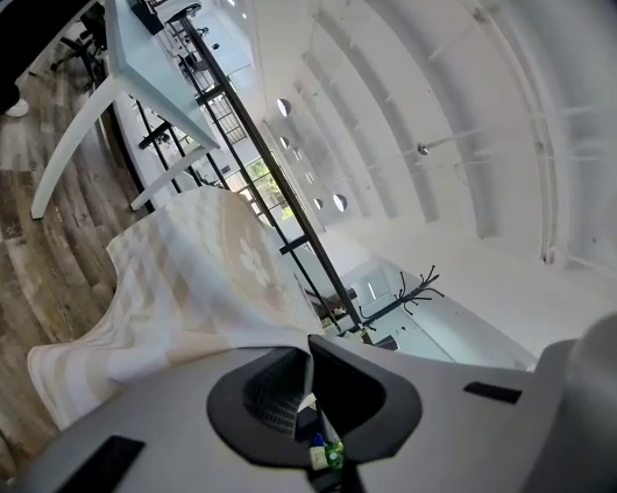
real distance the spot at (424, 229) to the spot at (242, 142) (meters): 7.06
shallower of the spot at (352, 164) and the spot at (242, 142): spot at (352, 164)
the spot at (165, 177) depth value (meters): 0.89
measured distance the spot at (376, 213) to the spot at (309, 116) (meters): 3.88
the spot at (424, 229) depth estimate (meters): 3.71
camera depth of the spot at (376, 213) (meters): 5.31
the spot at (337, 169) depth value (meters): 5.74
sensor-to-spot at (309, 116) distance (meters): 5.10
